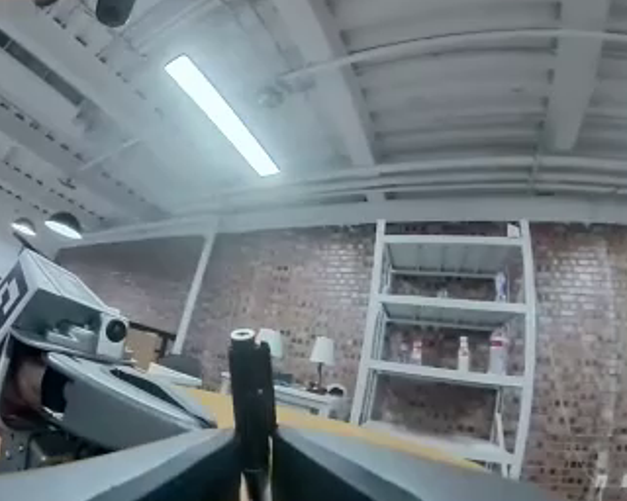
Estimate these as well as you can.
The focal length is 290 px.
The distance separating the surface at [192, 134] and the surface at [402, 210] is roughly 2.19 metres.
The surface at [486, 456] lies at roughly 1.27 metres from the camera.
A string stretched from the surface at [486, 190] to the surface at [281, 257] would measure 2.05 metres.
